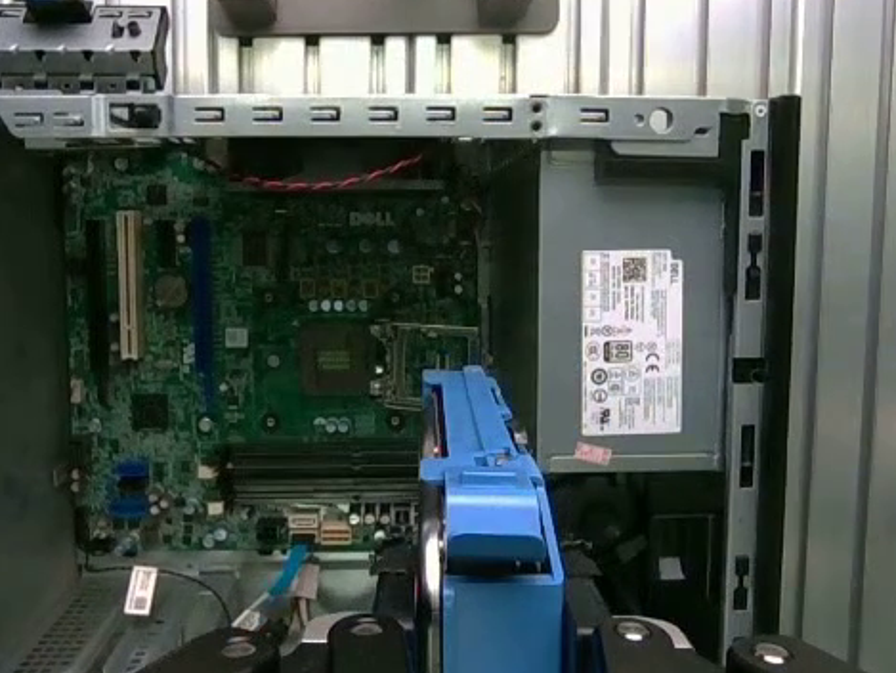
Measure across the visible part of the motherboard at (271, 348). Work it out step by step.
True size ≈ 24.1 cm
Edge pixels: (69, 353), (480, 343)
Size in the image = √((480 - 69)² + (353 - 343)²) = 411 px
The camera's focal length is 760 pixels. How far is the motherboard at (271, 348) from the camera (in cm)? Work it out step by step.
Distance from the camera = focal length · true size / size in the image = 760 · 24.1 / 411 = 44.6 cm
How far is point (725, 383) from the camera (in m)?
0.315
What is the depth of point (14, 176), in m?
0.366
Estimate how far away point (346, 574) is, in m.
0.470
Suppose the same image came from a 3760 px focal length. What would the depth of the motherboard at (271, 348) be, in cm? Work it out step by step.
Distance from the camera = focal length · true size / size in the image = 3760 · 24.1 / 411 = 220.5 cm
